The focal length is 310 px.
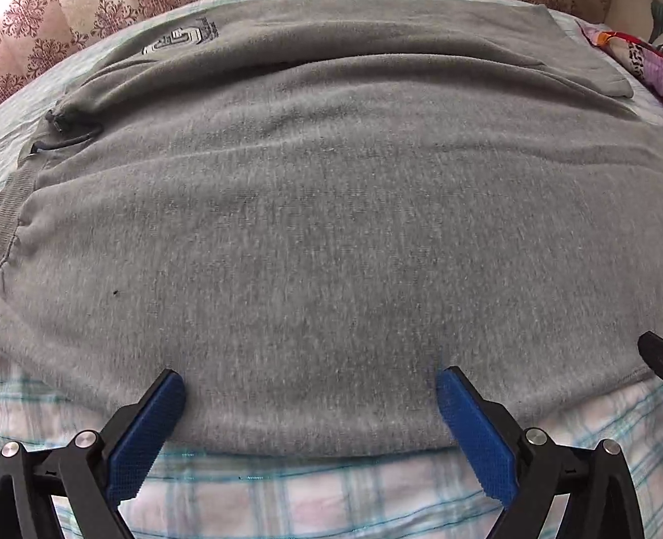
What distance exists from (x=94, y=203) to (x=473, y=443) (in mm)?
206

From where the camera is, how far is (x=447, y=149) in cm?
15.6

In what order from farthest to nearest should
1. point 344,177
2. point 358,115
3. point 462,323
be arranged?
point 358,115 → point 344,177 → point 462,323

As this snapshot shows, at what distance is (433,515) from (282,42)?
288mm

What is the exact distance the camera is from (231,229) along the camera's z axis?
0.434 ft

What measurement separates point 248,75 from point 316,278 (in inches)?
6.79

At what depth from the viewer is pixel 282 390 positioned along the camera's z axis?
0.107 meters

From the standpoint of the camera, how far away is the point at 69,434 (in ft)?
0.297

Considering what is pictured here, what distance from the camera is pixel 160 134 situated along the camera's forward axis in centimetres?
16.5

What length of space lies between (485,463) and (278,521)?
7.4 cm

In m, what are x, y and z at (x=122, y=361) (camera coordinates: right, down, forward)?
(-0.087, 0.038, 0.106)

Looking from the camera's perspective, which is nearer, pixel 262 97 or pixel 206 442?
pixel 206 442

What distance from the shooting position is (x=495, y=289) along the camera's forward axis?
0.407 ft

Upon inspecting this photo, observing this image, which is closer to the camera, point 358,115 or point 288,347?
point 288,347

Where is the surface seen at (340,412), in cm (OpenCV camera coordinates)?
(0.4, 5.1, 10.4)

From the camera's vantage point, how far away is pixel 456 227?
0.443ft

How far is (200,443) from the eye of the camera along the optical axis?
97mm

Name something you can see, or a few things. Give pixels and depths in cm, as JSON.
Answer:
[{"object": "grey pants", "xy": [312, 217], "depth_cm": 13.5}]
